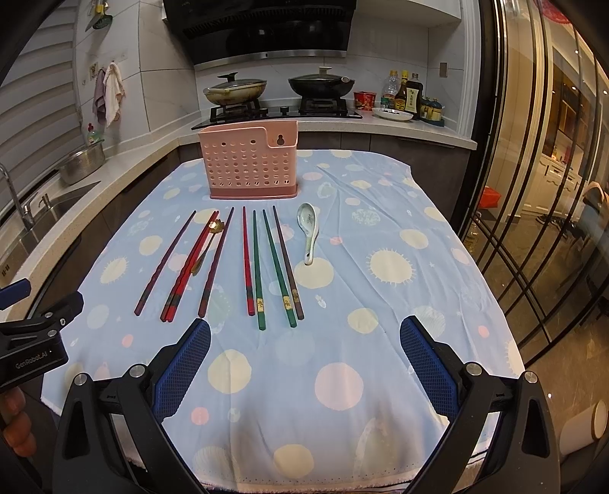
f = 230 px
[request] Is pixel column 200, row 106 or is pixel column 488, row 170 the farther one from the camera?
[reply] Pixel column 200, row 106
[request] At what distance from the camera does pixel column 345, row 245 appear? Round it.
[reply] About 34 centimeters
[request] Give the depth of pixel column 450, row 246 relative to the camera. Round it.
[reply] About 35 centimeters
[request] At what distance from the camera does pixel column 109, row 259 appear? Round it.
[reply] About 32 centimeters
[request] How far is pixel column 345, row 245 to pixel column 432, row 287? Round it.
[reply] About 14 centimeters
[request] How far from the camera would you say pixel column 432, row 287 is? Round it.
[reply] About 28 centimeters
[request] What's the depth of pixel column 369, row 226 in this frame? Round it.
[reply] About 38 centimeters
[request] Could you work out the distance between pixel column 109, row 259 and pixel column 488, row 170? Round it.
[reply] About 134 centimeters
